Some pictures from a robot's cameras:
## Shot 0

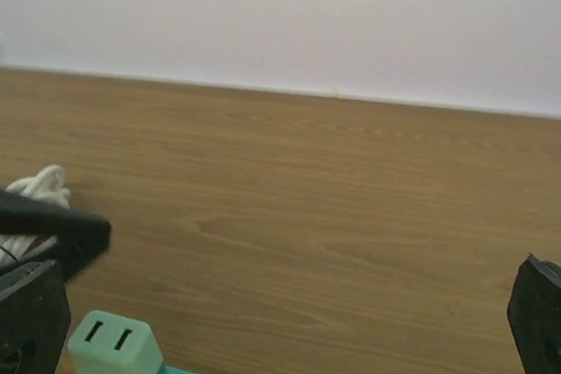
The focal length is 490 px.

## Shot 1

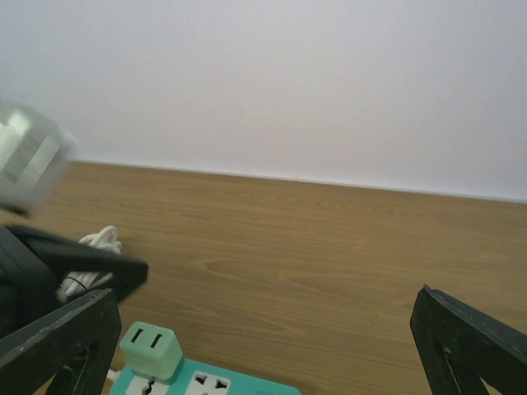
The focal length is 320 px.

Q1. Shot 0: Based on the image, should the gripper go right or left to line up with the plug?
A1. Left.

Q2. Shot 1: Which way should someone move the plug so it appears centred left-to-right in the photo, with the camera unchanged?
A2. Right.

